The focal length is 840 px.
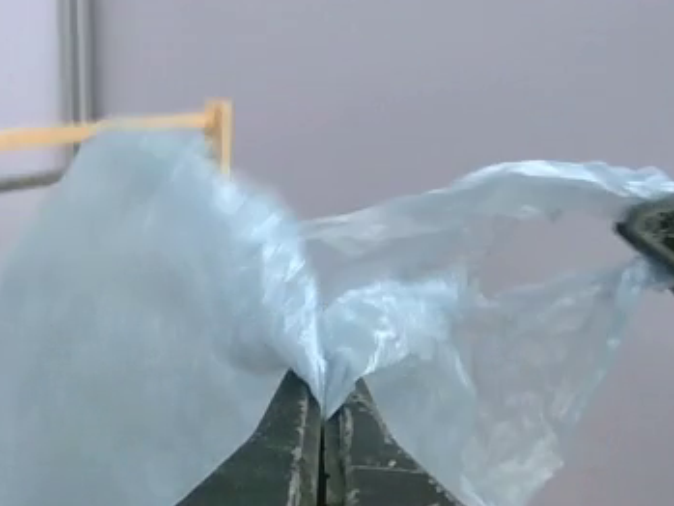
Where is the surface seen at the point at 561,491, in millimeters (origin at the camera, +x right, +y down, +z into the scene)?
(227, 243, 841)

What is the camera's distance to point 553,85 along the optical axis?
801 mm

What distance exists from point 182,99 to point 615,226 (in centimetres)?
63.0

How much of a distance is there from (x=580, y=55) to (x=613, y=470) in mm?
403

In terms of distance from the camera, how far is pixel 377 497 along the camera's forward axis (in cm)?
8.8

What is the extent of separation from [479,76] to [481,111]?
0.109 ft

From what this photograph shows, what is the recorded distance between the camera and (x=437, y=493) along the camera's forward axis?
9.0cm

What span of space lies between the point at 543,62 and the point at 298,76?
0.244 metres

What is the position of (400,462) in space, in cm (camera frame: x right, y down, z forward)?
(0.8, 2.5, 10.0)

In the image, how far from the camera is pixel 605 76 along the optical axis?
0.789 meters

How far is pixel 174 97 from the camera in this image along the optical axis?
0.897 meters

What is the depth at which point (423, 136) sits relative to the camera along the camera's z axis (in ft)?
2.745

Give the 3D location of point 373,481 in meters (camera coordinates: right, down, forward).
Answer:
(0.004, 0.026, 0.093)

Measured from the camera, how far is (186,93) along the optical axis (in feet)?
2.929

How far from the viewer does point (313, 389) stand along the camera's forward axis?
5.20 inches

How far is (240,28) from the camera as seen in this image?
87.0 centimetres

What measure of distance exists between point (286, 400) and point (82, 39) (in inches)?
33.45
